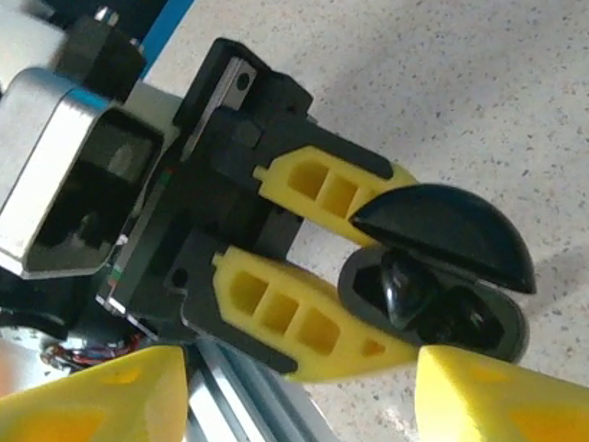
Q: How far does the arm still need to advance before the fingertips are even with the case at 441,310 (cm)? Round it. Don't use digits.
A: Four centimetres.
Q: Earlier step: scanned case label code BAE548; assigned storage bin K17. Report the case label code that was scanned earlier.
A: The scanned case label code was BAE548.
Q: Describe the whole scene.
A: A robot gripper with yellow fingers is at an open black case with dark, glossy earbuds inside, above a pale speckled surface. Another pair of yellow fingertips shows at the bottom edge of the view. A metal box-shaped part, wires and a metal rail are visible on the left side.
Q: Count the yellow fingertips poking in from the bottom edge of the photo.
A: There are two.
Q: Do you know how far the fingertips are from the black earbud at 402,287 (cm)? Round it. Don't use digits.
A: Five centimetres.
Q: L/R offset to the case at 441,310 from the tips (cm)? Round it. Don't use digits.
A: Right four centimetres.
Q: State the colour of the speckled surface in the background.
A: It is a pale grey or off-white with darker specks.
